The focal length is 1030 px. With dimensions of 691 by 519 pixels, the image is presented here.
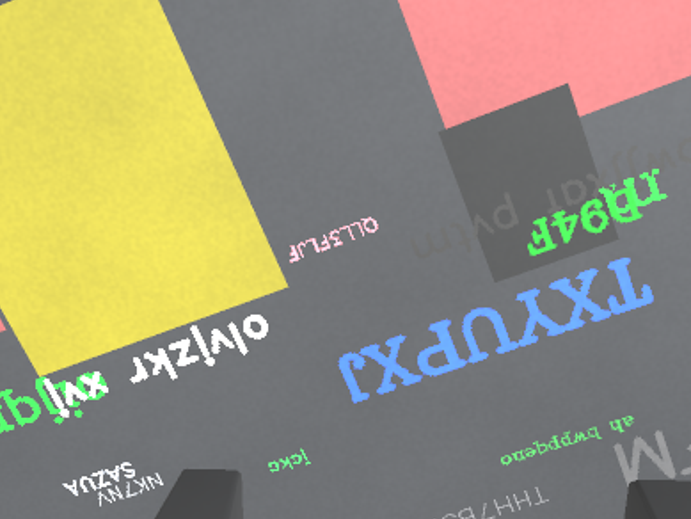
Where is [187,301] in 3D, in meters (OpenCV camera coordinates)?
(-0.021, 0.006, 0.137)

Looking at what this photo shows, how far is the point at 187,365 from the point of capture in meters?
0.14

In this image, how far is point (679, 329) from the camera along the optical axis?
0.14m

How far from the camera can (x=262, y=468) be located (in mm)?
146

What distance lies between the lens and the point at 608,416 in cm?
14.2

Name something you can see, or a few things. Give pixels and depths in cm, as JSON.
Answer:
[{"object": "box", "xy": [361, 258], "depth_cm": 13.4}]

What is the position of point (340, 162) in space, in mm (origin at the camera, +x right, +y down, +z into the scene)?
(-1, -12, 129)

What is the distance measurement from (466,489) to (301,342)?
33 mm

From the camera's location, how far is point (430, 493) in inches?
5.81

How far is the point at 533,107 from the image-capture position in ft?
0.41

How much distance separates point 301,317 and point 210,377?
0.61 inches

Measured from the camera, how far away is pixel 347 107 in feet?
0.41

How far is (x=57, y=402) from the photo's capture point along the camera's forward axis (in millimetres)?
143
